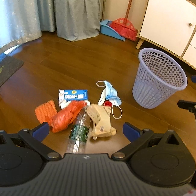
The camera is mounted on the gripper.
Of point (98, 137) and point (70, 50), the more distant from the viewpoint is point (70, 50).
Measured in 3D, the distance from point (100, 144) to point (98, 137) is 3 cm.
Between point (159, 118) and point (100, 144), the one that comes first in depth is point (100, 144).
